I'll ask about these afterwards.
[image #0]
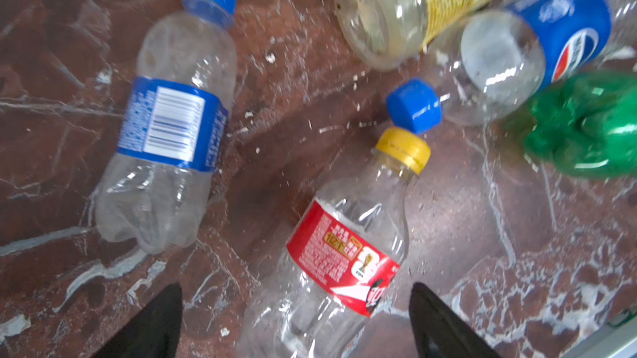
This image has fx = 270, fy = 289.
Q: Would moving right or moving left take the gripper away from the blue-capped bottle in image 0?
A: right
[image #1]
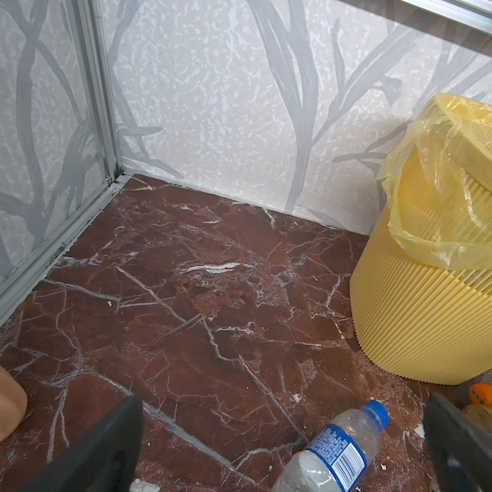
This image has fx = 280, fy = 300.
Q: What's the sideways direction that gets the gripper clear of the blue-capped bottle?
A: left
